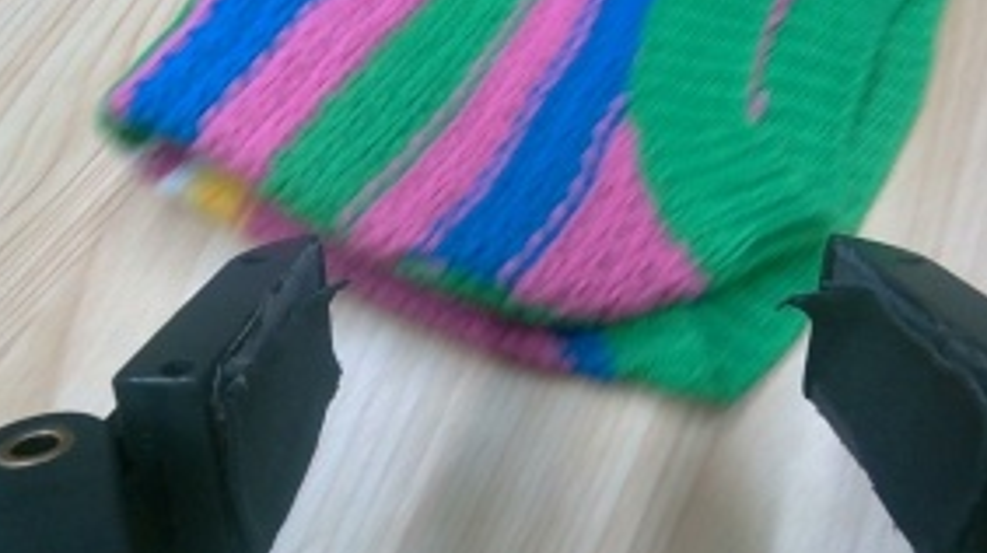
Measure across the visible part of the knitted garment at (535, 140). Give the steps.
Real span: about 15.0 cm
Edge pixels: (120, 140), (901, 140)
Span in pixels = 901 - 120 = 781 px
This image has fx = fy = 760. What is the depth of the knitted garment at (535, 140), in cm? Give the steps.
Depth = focal length * real span / span in pixels = 760 * 15.0 / 781 = 14.6 cm
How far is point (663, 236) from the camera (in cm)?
12.8
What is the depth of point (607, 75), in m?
0.14
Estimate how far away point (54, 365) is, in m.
0.14
